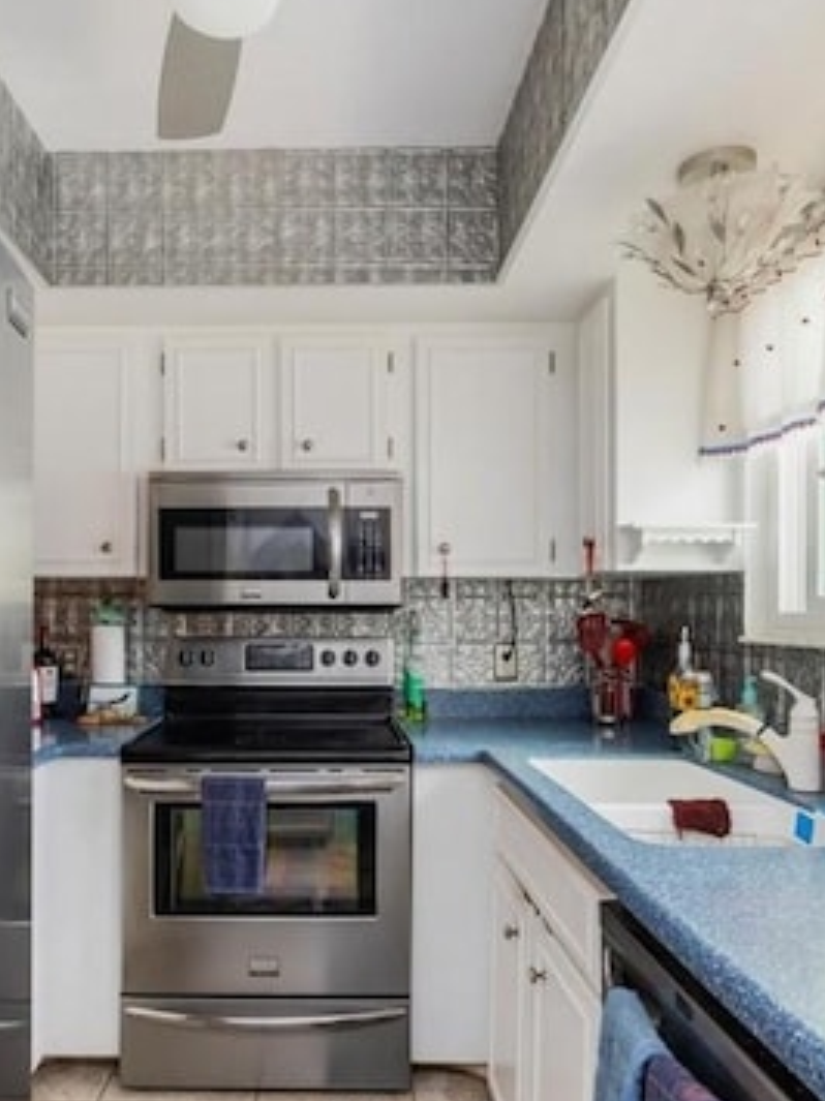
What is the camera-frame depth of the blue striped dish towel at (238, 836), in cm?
228.5
